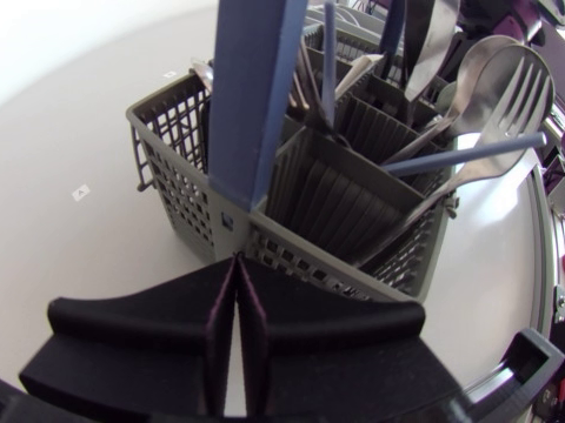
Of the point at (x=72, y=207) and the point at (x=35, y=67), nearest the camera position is the point at (x=72, y=207).
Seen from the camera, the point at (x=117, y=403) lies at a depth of 2.5 cm.
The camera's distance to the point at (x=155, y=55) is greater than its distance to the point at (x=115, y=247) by 18.8 cm.
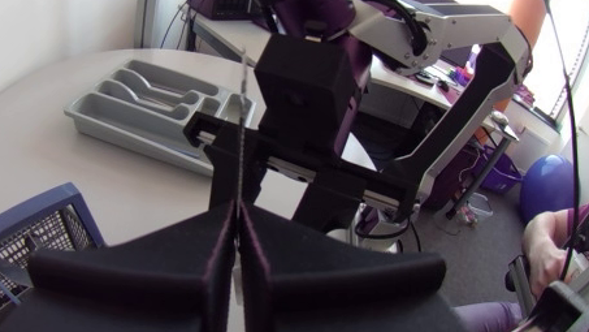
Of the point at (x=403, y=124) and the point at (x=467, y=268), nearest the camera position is the point at (x=467, y=268).
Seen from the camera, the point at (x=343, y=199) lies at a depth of 16.4 cm.
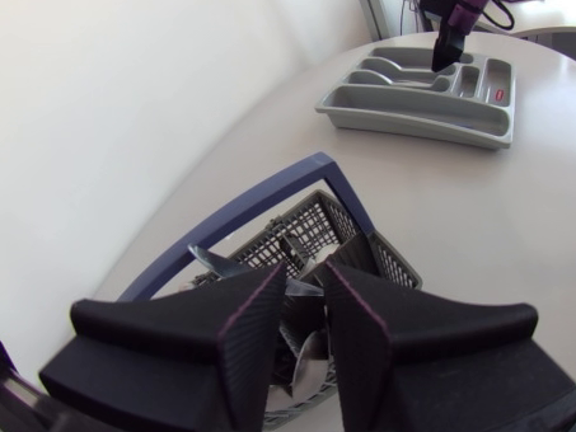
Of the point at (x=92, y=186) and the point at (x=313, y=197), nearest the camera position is the point at (x=313, y=197).
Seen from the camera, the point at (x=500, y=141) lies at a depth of 31.8 cm.
